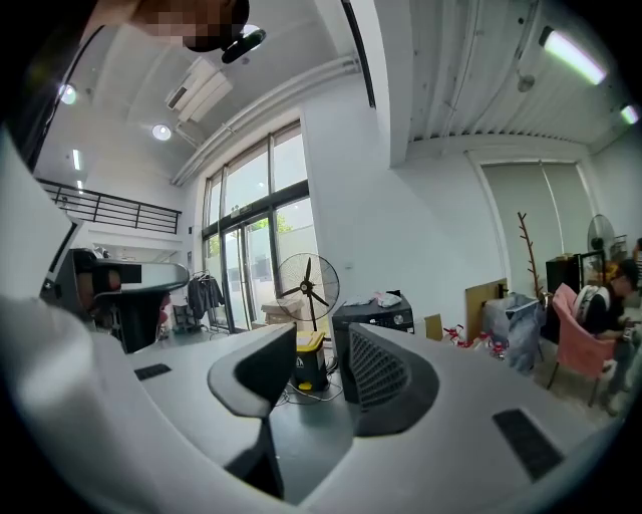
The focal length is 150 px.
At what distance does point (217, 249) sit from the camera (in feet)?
14.71

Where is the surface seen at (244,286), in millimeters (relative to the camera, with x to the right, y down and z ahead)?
(-2078, 885, 3749)

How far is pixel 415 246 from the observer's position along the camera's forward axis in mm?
2012

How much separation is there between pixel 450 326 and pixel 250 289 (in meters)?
4.27

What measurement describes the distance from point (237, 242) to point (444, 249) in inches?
187.36

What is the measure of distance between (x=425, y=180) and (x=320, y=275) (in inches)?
88.80

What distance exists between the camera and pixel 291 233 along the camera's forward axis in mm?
3357

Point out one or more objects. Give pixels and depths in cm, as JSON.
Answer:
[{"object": "dark box", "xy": [373, 314], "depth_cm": 126.4}]

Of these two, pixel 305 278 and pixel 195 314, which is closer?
pixel 305 278

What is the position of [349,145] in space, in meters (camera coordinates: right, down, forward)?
(0.509, -2.011, 2.447)

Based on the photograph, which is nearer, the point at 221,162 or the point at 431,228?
the point at 431,228

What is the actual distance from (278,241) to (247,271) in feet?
4.14

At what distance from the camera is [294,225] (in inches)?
131.35

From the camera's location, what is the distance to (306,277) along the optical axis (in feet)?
7.13

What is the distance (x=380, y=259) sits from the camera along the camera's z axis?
2.20 m

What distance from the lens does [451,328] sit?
1.62 m

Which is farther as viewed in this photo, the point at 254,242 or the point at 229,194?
the point at 229,194

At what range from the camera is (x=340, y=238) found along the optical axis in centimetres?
245.2
